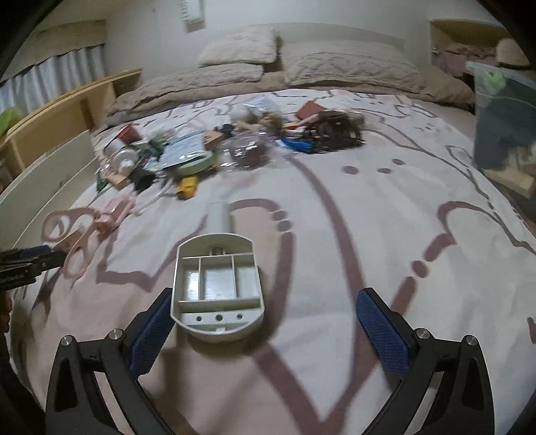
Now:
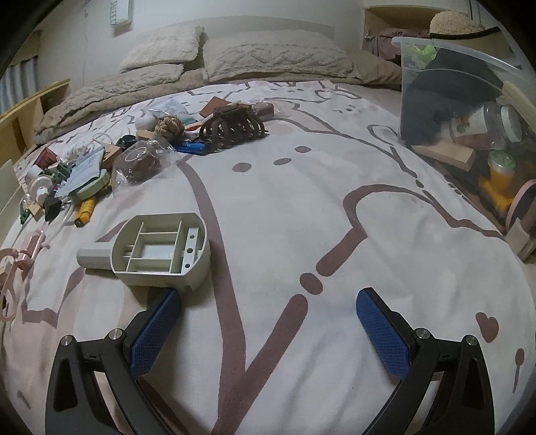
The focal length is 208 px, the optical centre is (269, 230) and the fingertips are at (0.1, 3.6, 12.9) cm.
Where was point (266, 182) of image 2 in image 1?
[376, 186]
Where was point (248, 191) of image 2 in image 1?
[362, 191]
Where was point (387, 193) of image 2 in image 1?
[468, 210]
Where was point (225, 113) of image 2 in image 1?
[331, 119]
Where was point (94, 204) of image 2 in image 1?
[197, 182]
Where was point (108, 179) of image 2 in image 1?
[214, 160]
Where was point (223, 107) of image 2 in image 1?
[326, 112]
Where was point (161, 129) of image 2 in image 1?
[267, 123]
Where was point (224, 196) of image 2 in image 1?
[341, 192]
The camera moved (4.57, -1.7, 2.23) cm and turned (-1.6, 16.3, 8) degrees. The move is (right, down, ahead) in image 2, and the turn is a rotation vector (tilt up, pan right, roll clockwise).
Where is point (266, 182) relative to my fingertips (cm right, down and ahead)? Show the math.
In image 1: (376, 186)
Lens distortion: too large to triangulate
Depth by eye: about 18.2 cm
Right of the camera = (x - centre x) * depth / focal length = (266 - 269) * 18.2 / 208 = -0.3 cm
Down from the camera = (y - centre y) * depth / focal length = (182 - 230) * 18.2 / 208 = -4.2 cm
From the fingertips = (right, down, depth) - fingertips = (-0.3, -4.2, 18.2) - (0.1, 3.6, 12.9) = (-0.4, -7.8, 5.3) cm
Is that point where the fingertips would close? no
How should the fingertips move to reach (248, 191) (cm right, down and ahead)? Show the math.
In image 1: (362, 191)
Lens distortion: too large to triangulate
Depth by eye: about 17.2 cm
Right of the camera = (x - centre x) * depth / focal length = (248 - 269) * 17.2 / 208 = -1.7 cm
Down from the camera = (y - centre y) * depth / focal length = (191 - 230) * 17.2 / 208 = -3.2 cm
From the fingertips = (right, down, depth) - fingertips = (-1.7, -3.2, 17.2) - (0.1, 3.6, 12.9) = (-1.8, -6.8, 4.3) cm
Is that point where the fingertips would close? no
